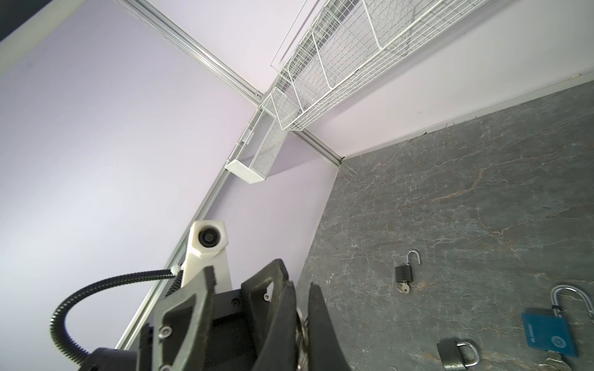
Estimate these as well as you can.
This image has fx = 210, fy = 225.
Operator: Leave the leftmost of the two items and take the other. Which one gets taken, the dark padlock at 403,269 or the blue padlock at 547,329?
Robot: The blue padlock.
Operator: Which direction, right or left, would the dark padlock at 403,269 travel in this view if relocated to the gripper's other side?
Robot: Left.
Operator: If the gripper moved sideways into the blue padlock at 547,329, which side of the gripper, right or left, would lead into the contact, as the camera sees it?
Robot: Right.
